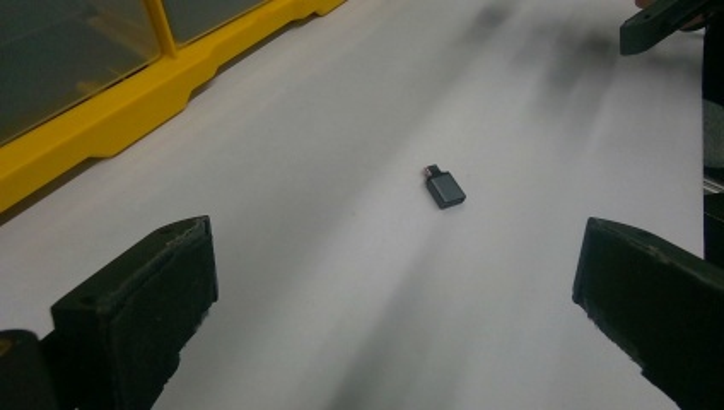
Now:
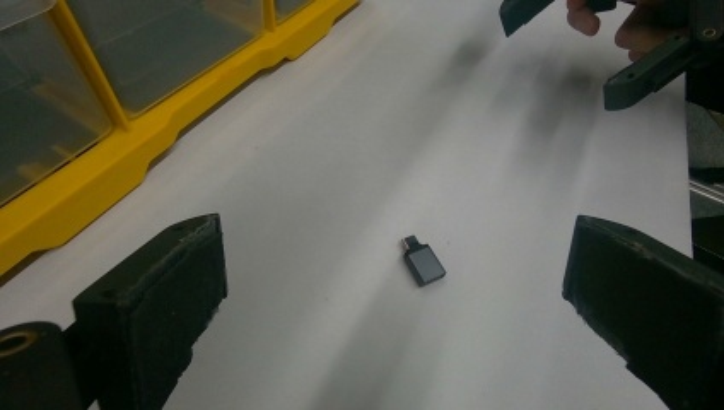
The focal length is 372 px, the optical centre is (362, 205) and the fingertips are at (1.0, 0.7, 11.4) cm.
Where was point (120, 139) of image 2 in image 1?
[167, 64]
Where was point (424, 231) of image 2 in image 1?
[445, 162]
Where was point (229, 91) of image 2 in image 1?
[265, 36]
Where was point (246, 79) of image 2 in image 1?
[280, 27]
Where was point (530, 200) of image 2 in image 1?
[546, 146]
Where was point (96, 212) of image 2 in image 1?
[142, 131]
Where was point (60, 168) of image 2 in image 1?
[112, 85]
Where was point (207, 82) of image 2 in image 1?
[246, 23]
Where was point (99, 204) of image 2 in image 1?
[145, 123]
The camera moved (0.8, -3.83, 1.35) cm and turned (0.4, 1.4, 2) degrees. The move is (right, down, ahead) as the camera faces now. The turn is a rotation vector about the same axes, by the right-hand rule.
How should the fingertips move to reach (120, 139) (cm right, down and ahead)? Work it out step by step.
In image 1: (167, 64)
Lens distortion: small
Without the rotation = (167, 64) rotated by (-0.4, -1.4, -2) degrees = (151, 72)
Shift in y = 72 - 139 = -67 px
Pixels from centre = 72 - 205 = -133 px
Depth = (focal length * move down - pixels from centre * move ahead) / shift = (372 * (-3.83) - (-133) * 1.35) / (-67) = (-1424.76 - (-179.55)) / (-67) = -1245.21 / (-67) = 18.6 cm
Right of the camera: about -12.3 cm
Down from the camera: about -3.3 cm
From the fingertips = (right, down, depth) - fingertips = (-12.3, -3.3, 18.6) - (1.0, 0.7, 11.4) = (-13.3, -4.0, 7.2) cm
If I closed now, would that point be between the fingertips? no
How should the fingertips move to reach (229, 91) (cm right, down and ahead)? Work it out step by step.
In image 1: (265, 36)
Lens distortion: small
Without the rotation = (265, 36) rotated by (-0.4, -1.4, -2) degrees = (250, 42)
Shift in y = 42 - 91 = -49 px
Pixels from centre = 42 - 205 = -163 px
Depth = (focal length * move down - pixels from centre * move ahead) / shift = (372 * (-3.83) - (-163) * 1.35) / (-49) = (-1424.76 - (-220.05)) / (-49) = -1204.71 / (-49) = 24.6 cm
Right of the camera = (x - centre x) * depth / focal length = (229 - 362) * 24.6 / 372 = -8.8 cm
Down from the camera = (y - centre y) * depth / focal length = (91 - 205) * 24.6 / 372 = -7.5 cm
From the fingertips = (right, down, depth) - fingertips = (-8.8, -7.5, 24.6) - (1.0, 0.7, 11.4) = (-9.8, -8.2, 13.2) cm
If I closed now, would that point be between the fingertips? no
